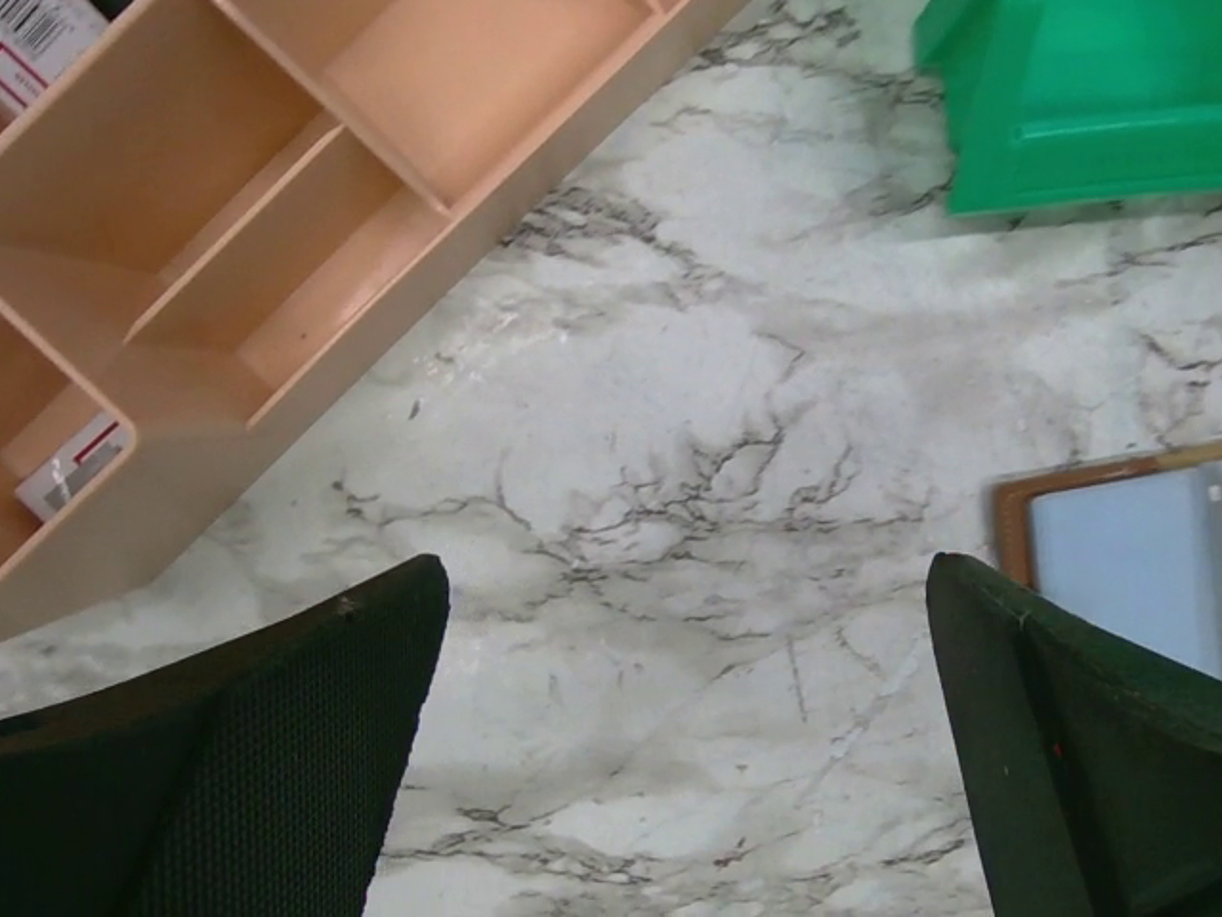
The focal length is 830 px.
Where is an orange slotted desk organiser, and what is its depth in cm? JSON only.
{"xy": [216, 268], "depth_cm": 21.0}
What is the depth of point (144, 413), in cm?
18.8
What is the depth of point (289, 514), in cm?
27.2
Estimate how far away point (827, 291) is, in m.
0.27
